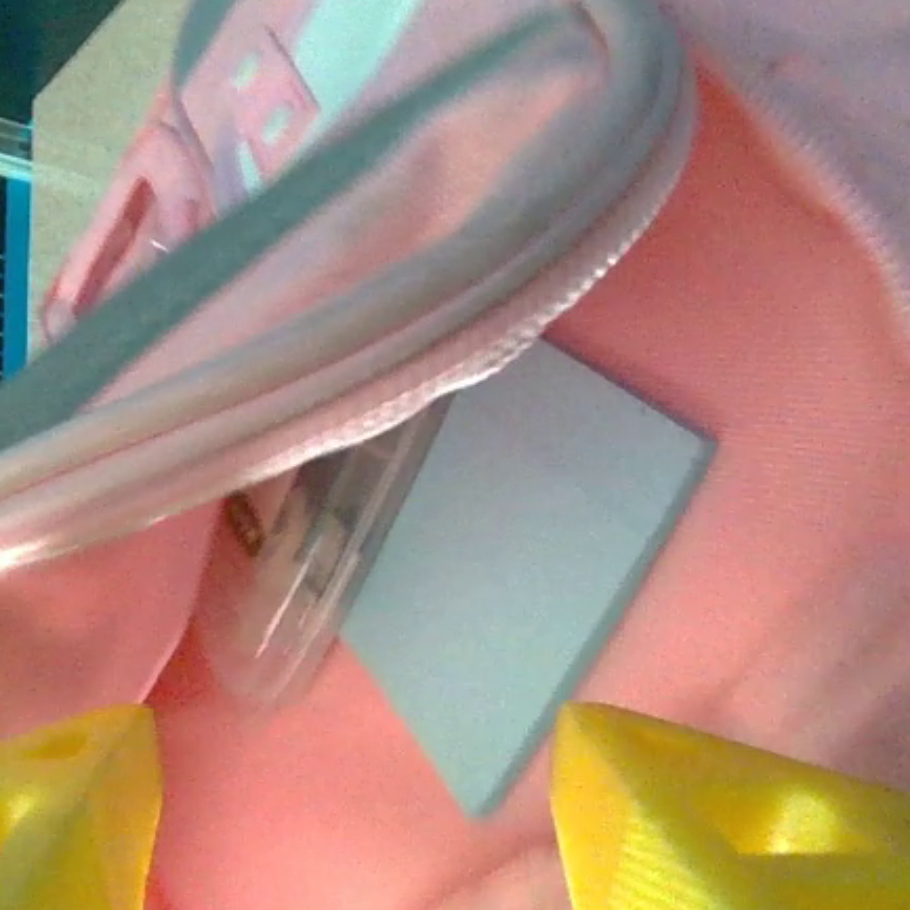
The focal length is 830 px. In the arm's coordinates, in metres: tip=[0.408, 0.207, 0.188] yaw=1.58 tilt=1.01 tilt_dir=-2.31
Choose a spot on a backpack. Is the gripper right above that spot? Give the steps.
Backpack: pixel (757, 347)
Spot straight below the gripper: (659, 685)
Gap right in the picture ≈ 0.021 m
Gap up in the picture ≈ 0.053 m
Picture right, in the arm's axes = (cos(yaw), sin(yaw)) = (cos(1.58), sin(1.58)) = (-0.009, 1.000)
Picture up, in the arm's axes = (-sin(yaw), cos(yaw)) = (-1.000, -0.009)
Move = gap right · picture right + gap up · picture up = 0.021 · (-0.009, 1.000) + 0.053 · (-1.000, -0.009) = (-0.053, 0.021) m
Target = tip + move = (0.408, 0.207) + (-0.053, 0.021) = (0.355, 0.228) m
Length of the move = √((-0.053)² + 0.021²) = 0.057 m
Lined up (within 0.02 m)? 0.057 ≥ 0.02, so no
